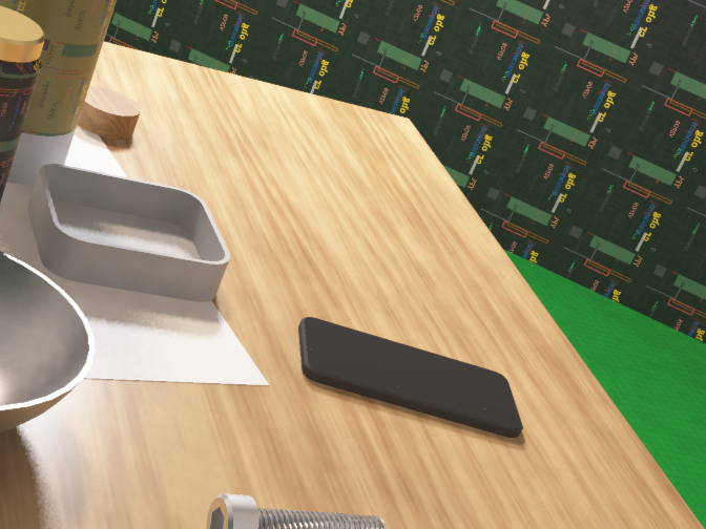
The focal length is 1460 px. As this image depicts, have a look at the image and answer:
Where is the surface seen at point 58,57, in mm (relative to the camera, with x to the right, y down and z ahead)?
(-203, -143, 998)

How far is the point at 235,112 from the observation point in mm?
1327

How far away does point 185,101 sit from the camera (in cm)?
130.6

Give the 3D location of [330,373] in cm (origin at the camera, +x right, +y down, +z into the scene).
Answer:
(-1.5, 7.1, 94.8)

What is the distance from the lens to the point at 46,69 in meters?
0.999

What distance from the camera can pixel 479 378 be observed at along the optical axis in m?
1.021

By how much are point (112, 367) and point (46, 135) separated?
0.231m

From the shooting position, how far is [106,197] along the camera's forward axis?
104.1 centimetres

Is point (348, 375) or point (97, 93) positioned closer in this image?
point (348, 375)

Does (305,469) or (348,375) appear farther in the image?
(348,375)

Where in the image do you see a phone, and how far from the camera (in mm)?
(408, 377), 983 mm

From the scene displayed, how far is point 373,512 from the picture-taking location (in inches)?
33.06

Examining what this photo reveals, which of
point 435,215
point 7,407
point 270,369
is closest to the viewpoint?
point 7,407

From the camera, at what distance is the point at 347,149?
4.430 feet

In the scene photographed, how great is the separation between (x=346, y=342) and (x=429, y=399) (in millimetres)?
71

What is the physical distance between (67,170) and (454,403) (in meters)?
0.315

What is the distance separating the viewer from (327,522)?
77.1 centimetres

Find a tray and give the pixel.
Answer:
[126,225]

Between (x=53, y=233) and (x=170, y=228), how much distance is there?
13.5 cm

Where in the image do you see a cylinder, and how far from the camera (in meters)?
(109, 113), 1.159 meters
